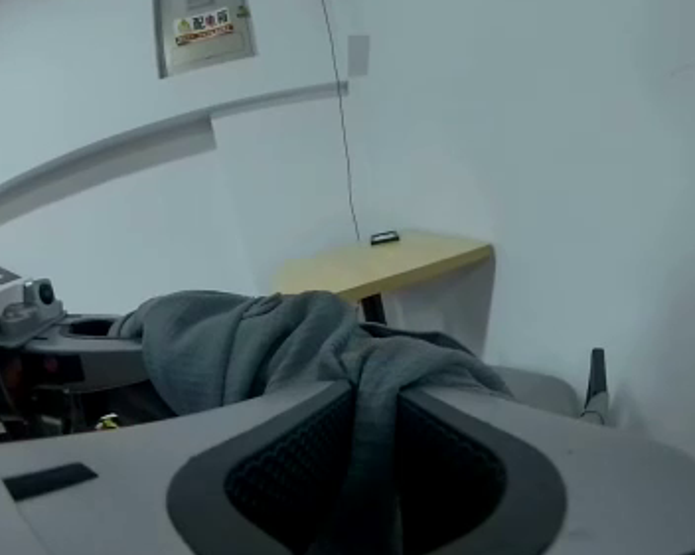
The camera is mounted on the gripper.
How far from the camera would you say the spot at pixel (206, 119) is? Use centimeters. 123.2
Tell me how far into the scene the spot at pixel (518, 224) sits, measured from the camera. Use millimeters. 655
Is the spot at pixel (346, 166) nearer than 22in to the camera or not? no
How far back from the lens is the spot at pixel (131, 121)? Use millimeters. 1072
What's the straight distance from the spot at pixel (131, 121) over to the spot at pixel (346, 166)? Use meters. 1.030
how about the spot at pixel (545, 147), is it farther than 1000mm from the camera no
